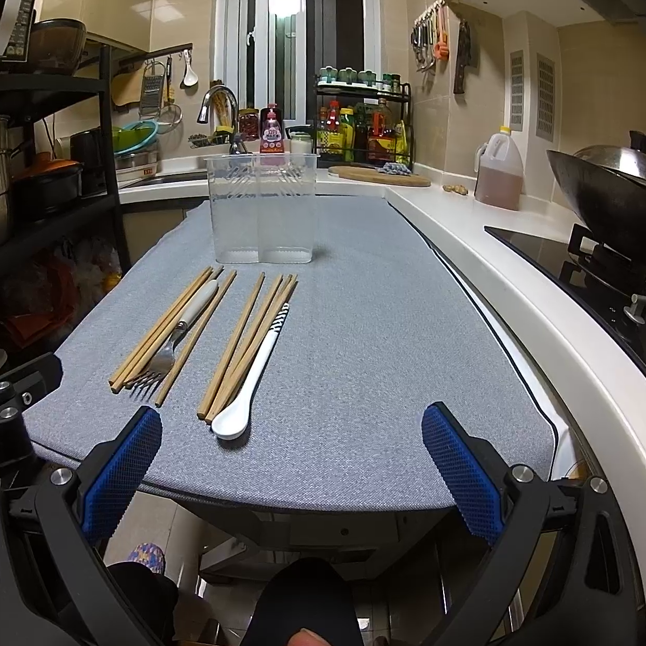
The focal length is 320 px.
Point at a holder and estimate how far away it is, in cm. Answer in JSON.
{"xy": [261, 209], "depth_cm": 41.8}
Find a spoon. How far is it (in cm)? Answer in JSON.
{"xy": [248, 391], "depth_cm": 23.5}
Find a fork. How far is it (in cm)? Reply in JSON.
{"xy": [170, 352], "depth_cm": 27.5}
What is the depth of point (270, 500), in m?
0.163
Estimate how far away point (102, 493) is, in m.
0.062
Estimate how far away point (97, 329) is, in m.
0.304
